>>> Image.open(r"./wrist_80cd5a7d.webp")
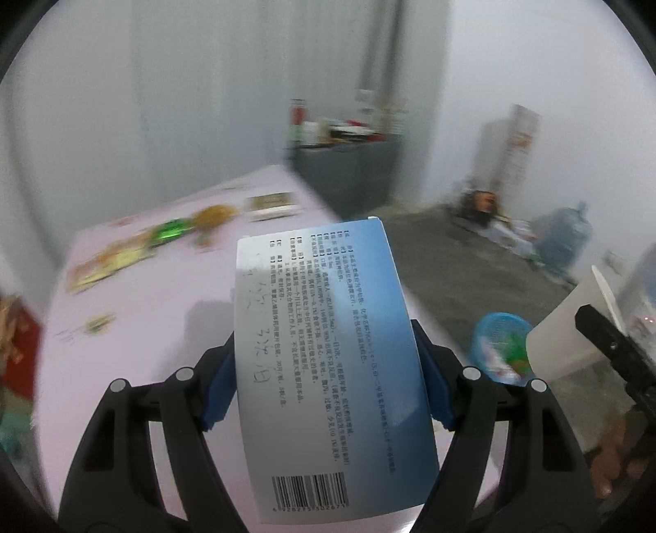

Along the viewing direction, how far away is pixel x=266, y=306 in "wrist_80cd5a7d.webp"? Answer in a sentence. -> Looking through the camera, pixel x=266, y=306 in "wrist_80cd5a7d.webp" is about 9.7 centimeters away.
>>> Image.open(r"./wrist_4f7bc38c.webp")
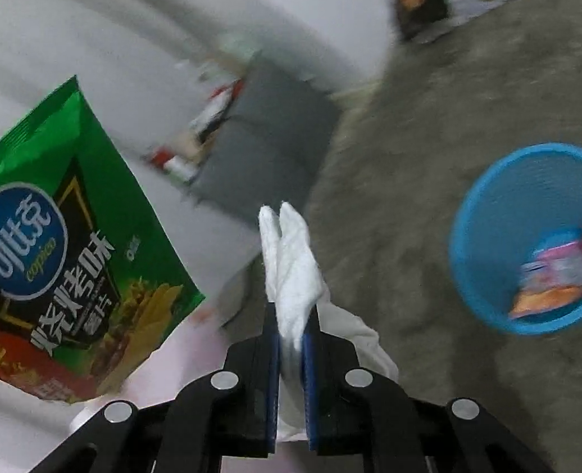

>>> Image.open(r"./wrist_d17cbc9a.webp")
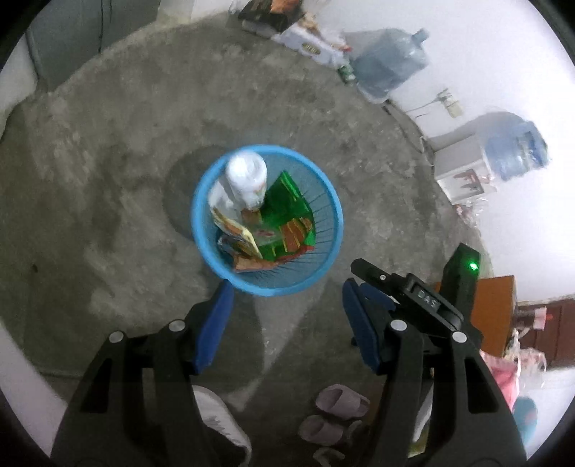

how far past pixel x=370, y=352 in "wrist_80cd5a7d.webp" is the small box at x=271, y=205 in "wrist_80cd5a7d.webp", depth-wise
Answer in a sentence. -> Relative to the camera, the small box at x=271, y=205 in "wrist_80cd5a7d.webp" is deeper than pixel x=370, y=352 in "wrist_80cd5a7d.webp" by 34.1 centimeters.
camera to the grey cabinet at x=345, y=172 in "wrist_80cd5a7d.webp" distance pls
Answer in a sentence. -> Relative to the camera, the grey cabinet at x=345, y=172 in "wrist_80cd5a7d.webp" sits at a depth of 109.0 centimeters.
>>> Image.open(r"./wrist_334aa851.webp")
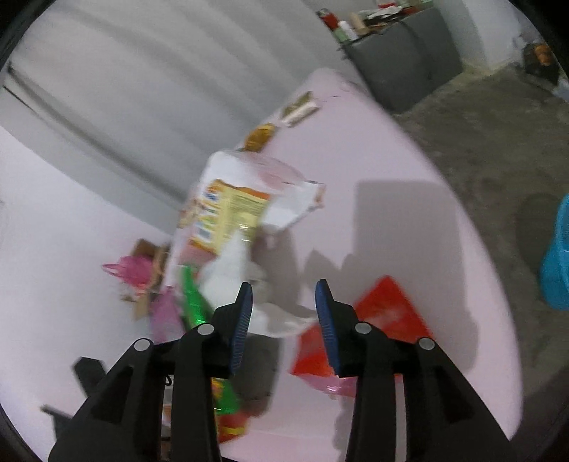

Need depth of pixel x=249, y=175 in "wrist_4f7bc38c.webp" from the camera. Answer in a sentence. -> Along the camera's viewing axis, pixel x=249, y=175 in "wrist_4f7bc38c.webp" is 114.9 centimeters out.
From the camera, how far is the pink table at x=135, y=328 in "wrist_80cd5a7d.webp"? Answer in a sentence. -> Relative to the camera, the pink table at x=135, y=328 in "wrist_80cd5a7d.webp" sits at a depth of 25.0 centimeters.
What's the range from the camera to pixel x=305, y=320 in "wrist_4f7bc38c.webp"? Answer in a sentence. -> By my estimate, pixel x=305, y=320 in "wrist_4f7bc38c.webp" is 10.8 centimeters from the camera.
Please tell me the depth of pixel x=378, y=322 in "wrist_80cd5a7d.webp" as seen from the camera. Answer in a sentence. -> The depth at pixel x=378, y=322 in "wrist_80cd5a7d.webp" is 9.1 centimeters.
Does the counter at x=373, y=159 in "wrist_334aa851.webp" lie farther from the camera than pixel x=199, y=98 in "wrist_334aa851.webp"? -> nope
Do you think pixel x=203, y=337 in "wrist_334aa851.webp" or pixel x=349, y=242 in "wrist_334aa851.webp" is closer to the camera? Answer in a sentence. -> When pixel x=203, y=337 in "wrist_334aa851.webp" and pixel x=349, y=242 in "wrist_334aa851.webp" are compared by distance to the camera, the closer is pixel x=203, y=337 in "wrist_334aa851.webp".
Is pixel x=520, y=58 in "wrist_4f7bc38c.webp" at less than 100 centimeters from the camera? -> yep
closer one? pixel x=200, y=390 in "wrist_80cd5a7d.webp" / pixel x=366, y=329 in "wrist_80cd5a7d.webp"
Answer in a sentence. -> Of pixel x=200, y=390 in "wrist_80cd5a7d.webp" and pixel x=366, y=329 in "wrist_80cd5a7d.webp", the one in front from the camera's view is pixel x=200, y=390 in "wrist_80cd5a7d.webp".
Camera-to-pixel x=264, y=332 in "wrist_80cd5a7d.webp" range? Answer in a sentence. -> Pixel x=264, y=332 in "wrist_80cd5a7d.webp" is at a depth of 9.1 centimeters.
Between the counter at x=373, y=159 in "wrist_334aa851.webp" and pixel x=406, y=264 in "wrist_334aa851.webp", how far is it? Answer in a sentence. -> The estimated distance from the counter at x=373, y=159 in "wrist_334aa851.webp" to pixel x=406, y=264 in "wrist_334aa851.webp" is 12.6 centimeters.
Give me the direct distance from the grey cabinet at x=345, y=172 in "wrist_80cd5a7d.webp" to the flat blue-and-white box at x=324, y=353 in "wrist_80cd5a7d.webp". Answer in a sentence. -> The Euclidean distance from the grey cabinet at x=345, y=172 in "wrist_80cd5a7d.webp" to the flat blue-and-white box at x=324, y=353 in "wrist_80cd5a7d.webp" measures 109.3 centimeters.
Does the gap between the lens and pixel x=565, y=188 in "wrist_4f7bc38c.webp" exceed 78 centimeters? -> nope
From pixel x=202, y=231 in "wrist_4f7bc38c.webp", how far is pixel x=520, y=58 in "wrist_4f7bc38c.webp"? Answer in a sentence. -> The straight-line distance between pixel x=202, y=231 in "wrist_4f7bc38c.webp" and pixel x=520, y=58 in "wrist_4f7bc38c.webp" is 118.9 centimeters.
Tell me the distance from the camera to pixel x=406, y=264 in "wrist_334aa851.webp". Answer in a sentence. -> Looking through the camera, pixel x=406, y=264 in "wrist_334aa851.webp" is about 14.9 centimeters away.
